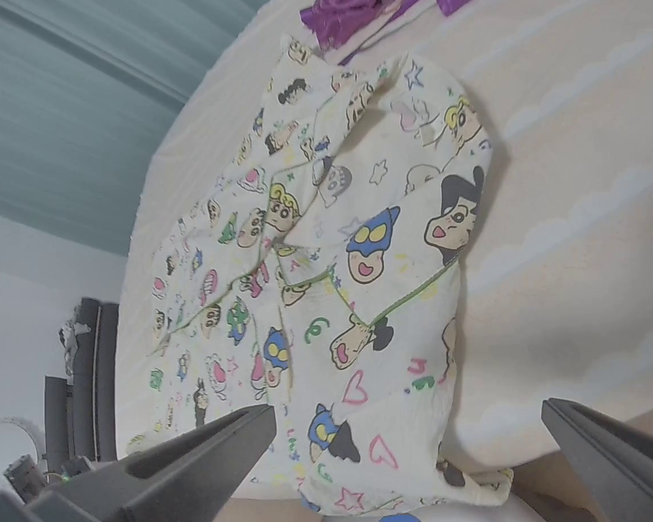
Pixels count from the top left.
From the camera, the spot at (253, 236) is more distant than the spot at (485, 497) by 0.215 m.
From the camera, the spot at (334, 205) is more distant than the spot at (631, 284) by 0.160 m.
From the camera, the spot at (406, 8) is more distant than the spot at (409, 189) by 0.054 m.
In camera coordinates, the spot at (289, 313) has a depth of 0.243 m.
